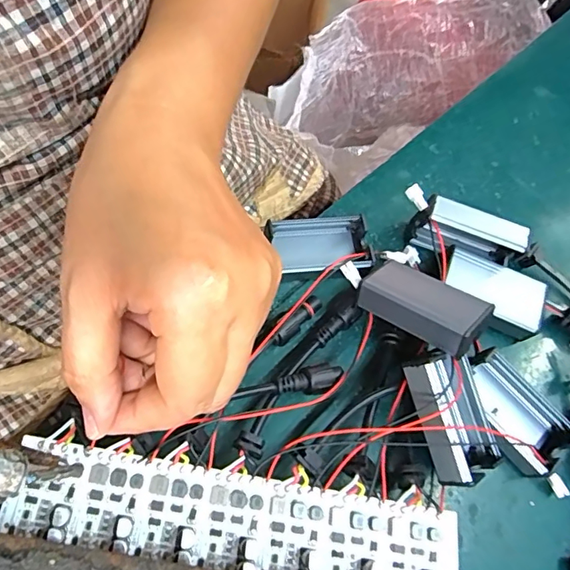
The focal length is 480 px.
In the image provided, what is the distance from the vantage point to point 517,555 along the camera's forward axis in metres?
0.22

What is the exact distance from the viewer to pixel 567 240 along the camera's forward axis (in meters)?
0.30

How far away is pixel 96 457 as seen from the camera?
0.18m

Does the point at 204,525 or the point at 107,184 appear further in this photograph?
the point at 204,525

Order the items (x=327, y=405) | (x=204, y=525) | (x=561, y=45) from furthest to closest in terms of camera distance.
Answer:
(x=561, y=45), (x=327, y=405), (x=204, y=525)

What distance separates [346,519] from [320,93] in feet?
1.92

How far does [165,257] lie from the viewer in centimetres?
14.7

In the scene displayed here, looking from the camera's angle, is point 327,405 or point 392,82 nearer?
point 327,405

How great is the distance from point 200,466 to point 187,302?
0.264 ft

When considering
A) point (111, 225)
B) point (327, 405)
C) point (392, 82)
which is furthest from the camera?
point (392, 82)

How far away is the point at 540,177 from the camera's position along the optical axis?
0.32 metres

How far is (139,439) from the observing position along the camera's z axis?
18.2cm

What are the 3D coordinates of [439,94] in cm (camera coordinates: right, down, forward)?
(19.8, -25.3, 67.0)

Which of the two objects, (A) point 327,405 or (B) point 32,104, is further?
(A) point 327,405

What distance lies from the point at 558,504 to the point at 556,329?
0.09 m

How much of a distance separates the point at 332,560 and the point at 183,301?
119mm

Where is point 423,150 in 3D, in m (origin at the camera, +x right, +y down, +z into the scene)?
(0.081, -0.081, 0.304)

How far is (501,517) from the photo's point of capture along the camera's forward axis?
22.8cm

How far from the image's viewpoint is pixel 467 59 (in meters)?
0.61

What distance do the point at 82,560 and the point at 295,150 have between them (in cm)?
32.3

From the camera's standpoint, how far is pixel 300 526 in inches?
7.43

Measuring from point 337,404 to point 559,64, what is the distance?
0.30 m

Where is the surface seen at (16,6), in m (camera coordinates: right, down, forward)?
(-0.099, -0.102, 0.165)
